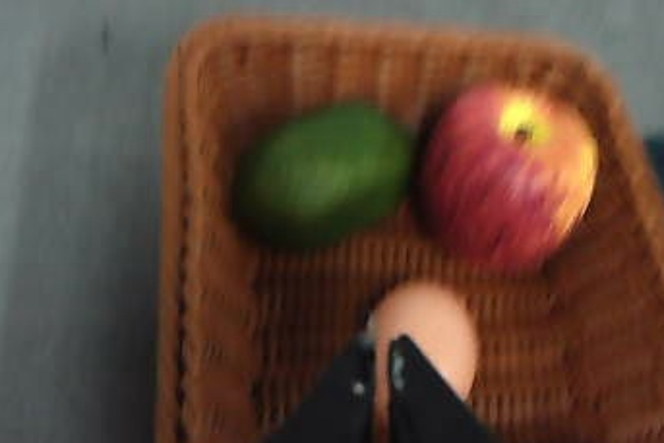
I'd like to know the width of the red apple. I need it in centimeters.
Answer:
The red apple has a width of 6.8 cm.
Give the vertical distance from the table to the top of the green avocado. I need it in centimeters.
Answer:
The top of the green avocado is 6.7 cm above the table.
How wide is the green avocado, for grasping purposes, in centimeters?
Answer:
From the image, the width of the green avocado is estimated at 5.0 cm.
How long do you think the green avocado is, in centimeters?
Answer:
Physically, the green avocado is about 7.7 cm in length.
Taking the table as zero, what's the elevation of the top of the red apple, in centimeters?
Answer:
Measured up from the table, the highest point of the red apple is at 8.3 cm.
